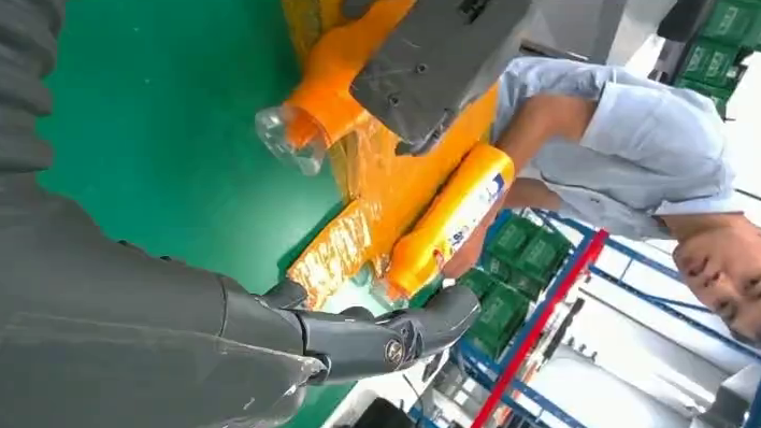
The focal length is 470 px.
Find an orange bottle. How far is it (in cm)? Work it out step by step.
Pixel: (482, 177)
Edge pixels: (389, 293), (502, 153)
Span in the image = √((502 − 389)² + (293 − 153)²) = 180 px
Physical span ≈ 25.1 cm
Distance = focal length × physical span ÷ span in the image = 470 × 25.1 ÷ 180 = 65.5 cm
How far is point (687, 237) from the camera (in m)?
0.78
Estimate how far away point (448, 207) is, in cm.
62.7
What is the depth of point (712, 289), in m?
0.73
